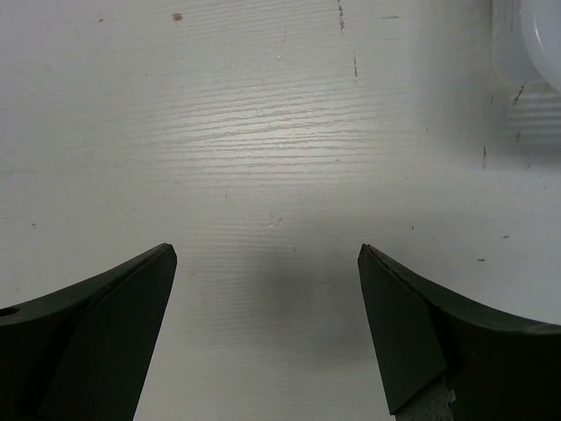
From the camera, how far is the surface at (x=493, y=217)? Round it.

Approx. 23 cm.

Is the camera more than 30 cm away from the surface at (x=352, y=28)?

Nope.

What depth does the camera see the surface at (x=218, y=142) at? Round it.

Approx. 24 cm.

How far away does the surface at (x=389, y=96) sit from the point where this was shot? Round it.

Approx. 23 cm.

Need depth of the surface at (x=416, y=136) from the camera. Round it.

Approx. 23 cm.

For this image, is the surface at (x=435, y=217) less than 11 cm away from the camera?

Nope.

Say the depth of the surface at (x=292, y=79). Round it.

Approx. 23 cm.

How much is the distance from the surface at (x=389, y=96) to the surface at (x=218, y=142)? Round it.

Approx. 12 cm.

